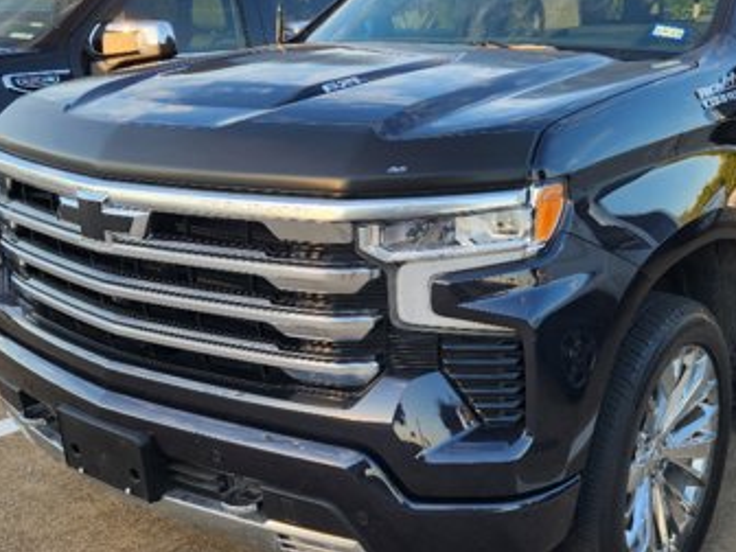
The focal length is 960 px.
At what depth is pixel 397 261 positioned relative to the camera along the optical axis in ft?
6.29

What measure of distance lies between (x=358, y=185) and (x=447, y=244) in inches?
8.4

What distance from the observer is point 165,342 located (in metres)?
2.24

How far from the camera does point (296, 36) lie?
3729 mm

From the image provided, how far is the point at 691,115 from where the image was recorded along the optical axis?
241 cm

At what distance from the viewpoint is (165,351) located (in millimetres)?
2316

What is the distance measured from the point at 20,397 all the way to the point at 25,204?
0.52m

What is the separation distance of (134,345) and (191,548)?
912mm

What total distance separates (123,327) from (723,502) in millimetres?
2011

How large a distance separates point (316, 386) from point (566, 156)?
71 cm

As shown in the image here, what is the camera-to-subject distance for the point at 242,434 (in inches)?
82.4

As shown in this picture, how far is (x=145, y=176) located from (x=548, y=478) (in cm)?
109

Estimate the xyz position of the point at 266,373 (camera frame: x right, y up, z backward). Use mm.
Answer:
(-217, -211, -2127)

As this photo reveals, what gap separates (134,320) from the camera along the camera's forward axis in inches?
91.2

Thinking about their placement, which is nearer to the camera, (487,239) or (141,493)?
(487,239)

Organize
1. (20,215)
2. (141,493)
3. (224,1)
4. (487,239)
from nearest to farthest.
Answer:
(487,239)
(141,493)
(20,215)
(224,1)

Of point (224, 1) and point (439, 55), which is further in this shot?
point (224, 1)

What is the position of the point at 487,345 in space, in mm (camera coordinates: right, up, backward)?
(241, -139, -1924)

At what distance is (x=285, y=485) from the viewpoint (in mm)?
2045

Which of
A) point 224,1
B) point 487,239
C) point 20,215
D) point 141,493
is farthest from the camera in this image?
point 224,1

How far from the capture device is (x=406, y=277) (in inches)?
75.6

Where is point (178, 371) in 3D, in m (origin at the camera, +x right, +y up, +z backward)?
(-0.43, -0.22, -2.27)

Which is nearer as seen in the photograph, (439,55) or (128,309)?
(128,309)
